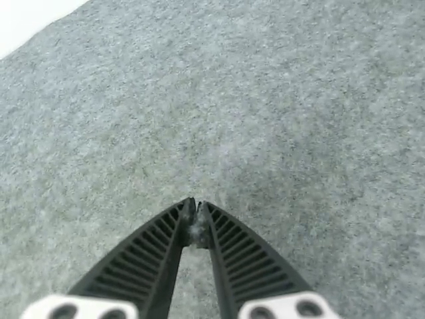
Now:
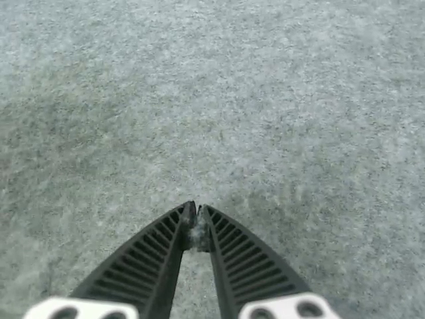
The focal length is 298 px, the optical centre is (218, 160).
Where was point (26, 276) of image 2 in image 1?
out of view
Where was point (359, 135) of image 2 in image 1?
[264, 128]
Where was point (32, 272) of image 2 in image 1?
out of view
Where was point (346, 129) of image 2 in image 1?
[251, 127]
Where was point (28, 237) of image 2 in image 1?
out of view
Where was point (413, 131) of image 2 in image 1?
[309, 106]
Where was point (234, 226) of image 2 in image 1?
on the gripper
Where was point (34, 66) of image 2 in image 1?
out of view
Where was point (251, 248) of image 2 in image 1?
on the gripper
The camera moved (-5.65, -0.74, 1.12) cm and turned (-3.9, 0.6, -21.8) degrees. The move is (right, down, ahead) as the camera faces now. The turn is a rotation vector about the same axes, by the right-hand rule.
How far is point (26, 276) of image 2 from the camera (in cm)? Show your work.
Same point in image 1: out of view, so can't triangulate
Depth: about 17.6 cm
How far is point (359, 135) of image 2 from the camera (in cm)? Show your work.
Same point in image 1: (264, 128)
Lens distortion: small
With the camera's turn undone = (264, 128) rotated by (3.9, -0.6, 21.8) degrees = (274, 127)
Disparity in x = 274 - 359 = -85 px
Pixels from centre = 274 - 218 = 56 px
Depth = (focal length * move right - pixels from centre * move ahead) / disparity = (298 * (-5.65) - 56 * 1.12) / (-85) = (-1683.7 - 62.72) / (-85) = -1746.42 / (-85) = 20.5 cm
